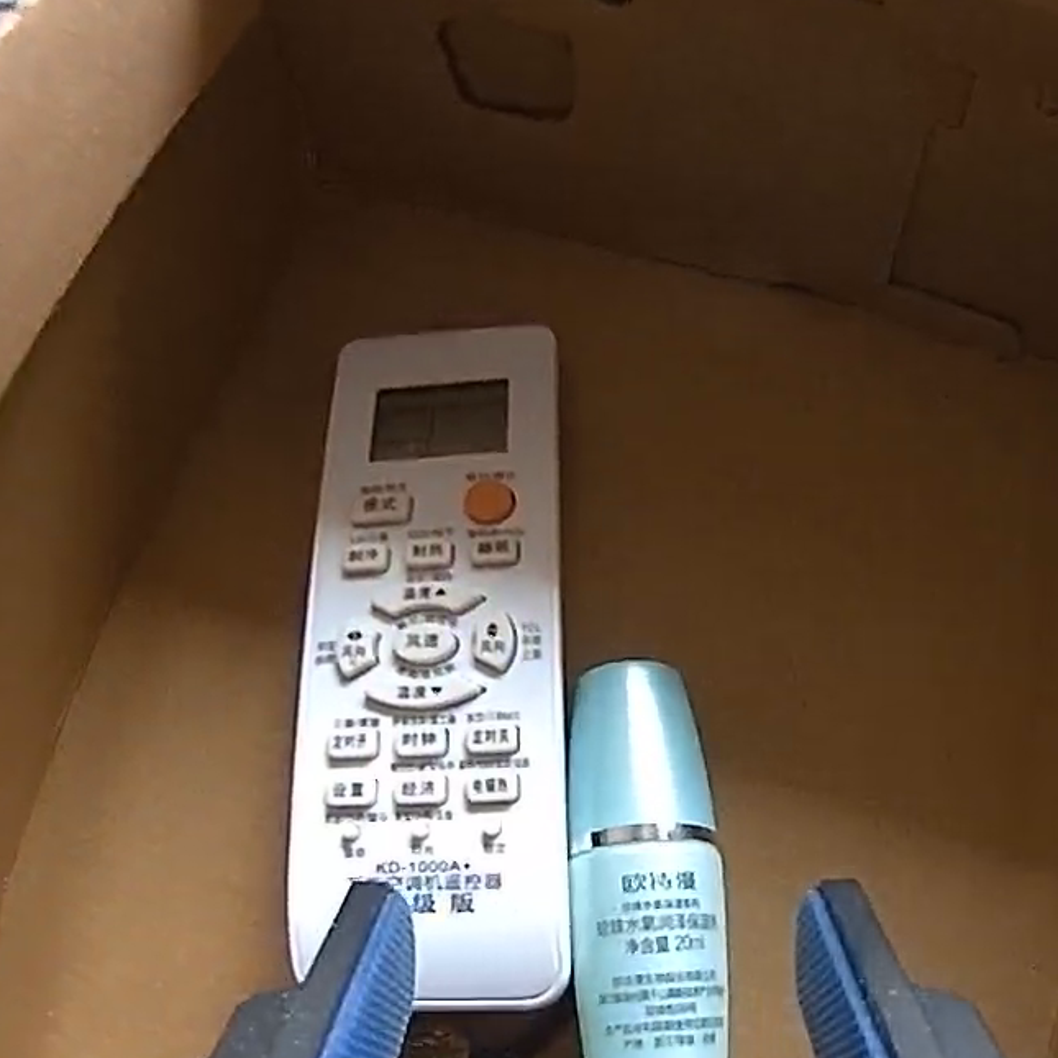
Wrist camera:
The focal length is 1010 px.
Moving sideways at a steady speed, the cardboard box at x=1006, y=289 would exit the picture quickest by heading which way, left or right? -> Right.
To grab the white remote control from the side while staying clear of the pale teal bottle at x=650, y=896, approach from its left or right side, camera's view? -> Left.
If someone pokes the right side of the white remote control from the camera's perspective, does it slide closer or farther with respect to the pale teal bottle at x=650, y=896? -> Farther.
